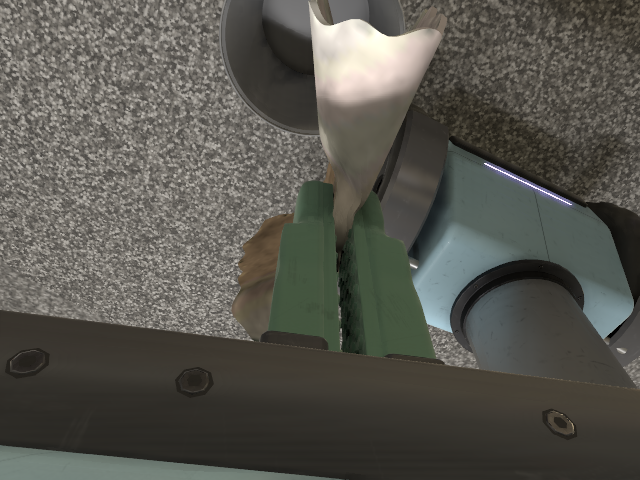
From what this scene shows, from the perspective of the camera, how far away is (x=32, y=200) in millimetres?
1010

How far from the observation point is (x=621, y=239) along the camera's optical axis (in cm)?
80.2

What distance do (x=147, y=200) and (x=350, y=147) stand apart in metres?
0.98

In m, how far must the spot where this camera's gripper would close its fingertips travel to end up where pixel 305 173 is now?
0.83

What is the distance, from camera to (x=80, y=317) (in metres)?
1.20

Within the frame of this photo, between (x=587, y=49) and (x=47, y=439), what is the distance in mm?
1011

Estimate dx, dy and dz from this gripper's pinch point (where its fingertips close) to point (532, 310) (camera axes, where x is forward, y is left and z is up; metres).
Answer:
(0.428, -0.269, -0.101)

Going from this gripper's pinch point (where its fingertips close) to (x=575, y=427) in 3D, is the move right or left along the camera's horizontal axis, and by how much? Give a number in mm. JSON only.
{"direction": "right", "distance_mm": 31}

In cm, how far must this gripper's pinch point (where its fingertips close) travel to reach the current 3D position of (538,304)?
52.5

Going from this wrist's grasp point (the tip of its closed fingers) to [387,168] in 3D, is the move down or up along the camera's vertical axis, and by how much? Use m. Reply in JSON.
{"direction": "up", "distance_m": 0.098}

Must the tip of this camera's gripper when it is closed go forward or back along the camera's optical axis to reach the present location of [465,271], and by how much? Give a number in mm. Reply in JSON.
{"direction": "forward", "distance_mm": 496}

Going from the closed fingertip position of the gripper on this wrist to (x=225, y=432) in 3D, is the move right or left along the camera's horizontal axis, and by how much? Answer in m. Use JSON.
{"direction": "left", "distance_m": 0.016}

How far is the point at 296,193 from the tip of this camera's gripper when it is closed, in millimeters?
850

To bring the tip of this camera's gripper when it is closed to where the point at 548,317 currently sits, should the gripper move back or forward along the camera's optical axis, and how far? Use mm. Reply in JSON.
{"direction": "forward", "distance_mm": 413}

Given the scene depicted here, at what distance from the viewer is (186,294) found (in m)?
1.16

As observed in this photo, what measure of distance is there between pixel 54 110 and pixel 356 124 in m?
0.98

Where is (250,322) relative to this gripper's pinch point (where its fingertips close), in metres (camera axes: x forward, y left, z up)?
(0.005, 0.029, -0.039)

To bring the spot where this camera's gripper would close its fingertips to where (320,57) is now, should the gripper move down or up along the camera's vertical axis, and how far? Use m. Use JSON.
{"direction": "up", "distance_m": 0.036}

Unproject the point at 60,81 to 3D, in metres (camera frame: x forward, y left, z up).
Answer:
(0.868, 0.501, 0.306)

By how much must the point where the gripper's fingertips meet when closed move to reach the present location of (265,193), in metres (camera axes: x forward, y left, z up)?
(0.844, 0.126, 0.093)
